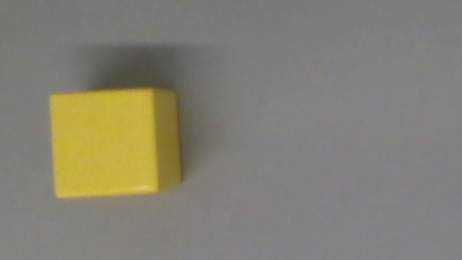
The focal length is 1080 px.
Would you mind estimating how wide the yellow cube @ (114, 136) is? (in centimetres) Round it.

Probably around 5 cm.

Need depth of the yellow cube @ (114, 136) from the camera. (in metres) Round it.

0.46 m from the camera.

